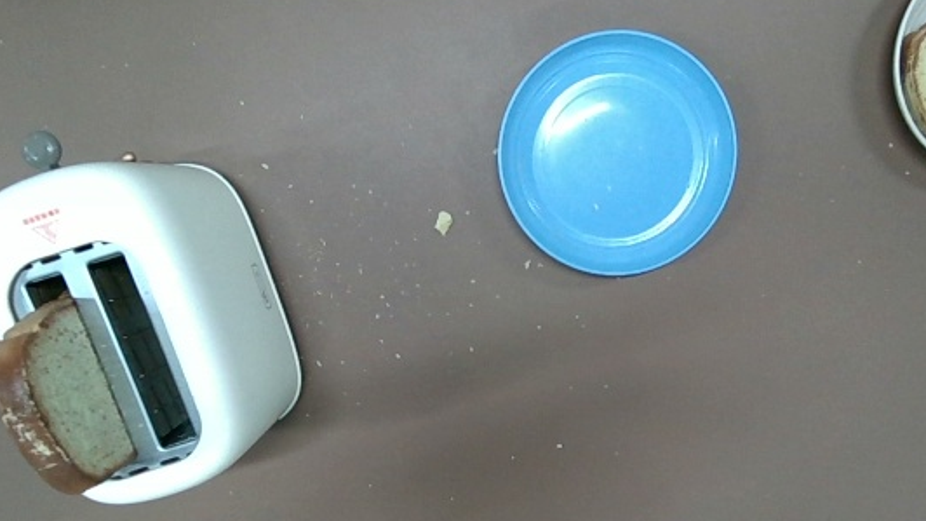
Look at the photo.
### The blue plate at column 617, row 143 would vanish from the frame earliest under a pan in which direction, left or right?
left

### If the image were mirrored left to right before planning, on which side, left or right, would the toaster appear?
right

### Where should a highlight box go to cover the blue plate at column 617, row 143, left or right?
right

### Hit the toaster from its right side, as seen in the image: would it move toward the picture's middle?
no

